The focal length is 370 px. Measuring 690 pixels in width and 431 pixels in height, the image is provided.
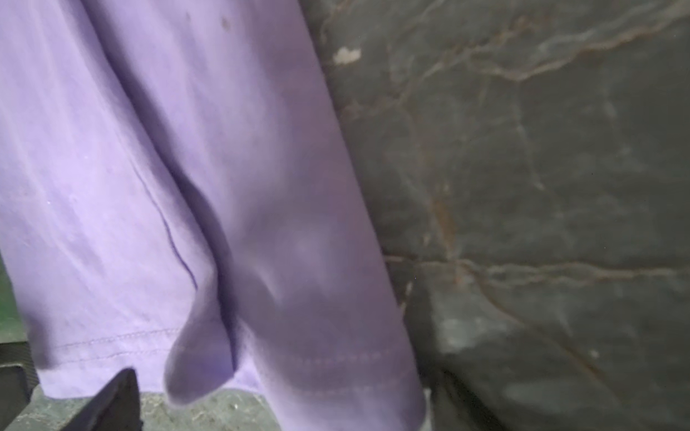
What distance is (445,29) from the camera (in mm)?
74

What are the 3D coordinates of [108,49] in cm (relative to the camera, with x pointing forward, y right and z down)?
(9.3, -6.7, -4.4)

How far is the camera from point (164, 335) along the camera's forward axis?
12.9 centimetres

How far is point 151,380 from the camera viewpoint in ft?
0.477

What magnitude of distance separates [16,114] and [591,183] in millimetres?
176

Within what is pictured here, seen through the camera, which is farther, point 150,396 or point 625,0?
point 150,396

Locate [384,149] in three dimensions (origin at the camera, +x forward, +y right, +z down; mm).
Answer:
(86, 8, -14)

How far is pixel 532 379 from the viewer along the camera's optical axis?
0.308 feet

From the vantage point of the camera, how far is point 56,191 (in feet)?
0.414

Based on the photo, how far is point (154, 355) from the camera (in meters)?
0.136

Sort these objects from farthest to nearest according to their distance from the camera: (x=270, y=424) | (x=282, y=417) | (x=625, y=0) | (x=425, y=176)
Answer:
(x=270, y=424)
(x=282, y=417)
(x=425, y=176)
(x=625, y=0)

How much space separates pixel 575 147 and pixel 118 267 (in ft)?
0.446

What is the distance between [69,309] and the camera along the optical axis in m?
0.149

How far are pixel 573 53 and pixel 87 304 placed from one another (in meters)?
0.172

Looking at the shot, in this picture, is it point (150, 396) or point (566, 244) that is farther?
point (150, 396)

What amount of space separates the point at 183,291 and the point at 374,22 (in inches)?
3.65

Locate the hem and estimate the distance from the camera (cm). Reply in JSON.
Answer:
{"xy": [342, 394], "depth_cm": 9.8}

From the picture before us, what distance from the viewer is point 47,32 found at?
10.0cm
